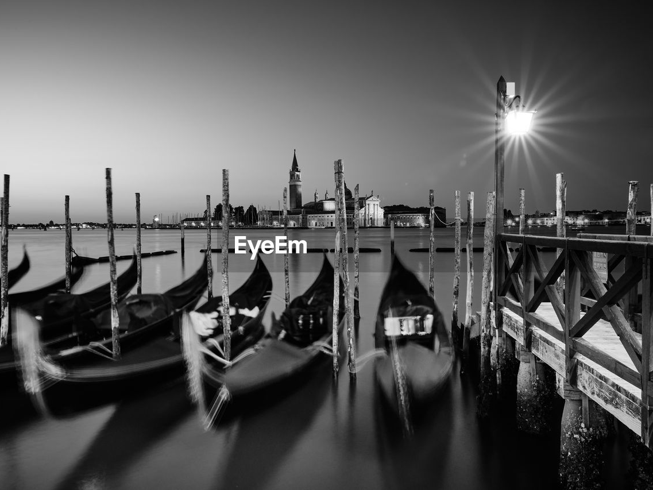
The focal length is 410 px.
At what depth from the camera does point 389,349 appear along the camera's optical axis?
214 inches

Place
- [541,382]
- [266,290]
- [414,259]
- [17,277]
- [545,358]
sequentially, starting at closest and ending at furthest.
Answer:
[545,358], [541,382], [266,290], [17,277], [414,259]

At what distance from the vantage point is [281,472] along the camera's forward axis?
10.9 feet

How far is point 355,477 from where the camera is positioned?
10.8 ft

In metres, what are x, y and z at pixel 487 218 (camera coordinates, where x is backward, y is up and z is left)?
(-3.97, 0.26, -1.57)

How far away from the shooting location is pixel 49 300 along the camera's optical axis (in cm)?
569

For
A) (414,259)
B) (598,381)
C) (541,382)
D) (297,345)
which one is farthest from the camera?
(414,259)

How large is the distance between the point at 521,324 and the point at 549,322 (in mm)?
380

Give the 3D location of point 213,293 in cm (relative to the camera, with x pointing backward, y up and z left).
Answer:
(-1230, -146, 340)

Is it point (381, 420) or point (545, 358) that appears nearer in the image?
point (545, 358)

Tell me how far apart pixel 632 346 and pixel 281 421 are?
10.4ft

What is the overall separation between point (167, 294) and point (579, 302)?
20.2 feet

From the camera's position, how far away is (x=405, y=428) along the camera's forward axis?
12.9 ft

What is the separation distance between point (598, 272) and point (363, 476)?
8.28ft

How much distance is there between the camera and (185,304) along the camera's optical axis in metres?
6.92

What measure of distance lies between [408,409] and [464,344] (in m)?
1.53

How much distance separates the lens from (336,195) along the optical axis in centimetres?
465

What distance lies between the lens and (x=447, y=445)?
3685 millimetres

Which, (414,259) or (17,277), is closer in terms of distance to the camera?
(17,277)

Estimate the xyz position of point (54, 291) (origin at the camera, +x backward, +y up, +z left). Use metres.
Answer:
(-7.45, -0.85, 4.97)

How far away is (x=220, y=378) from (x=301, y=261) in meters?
17.4

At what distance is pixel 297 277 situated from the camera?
51.0ft
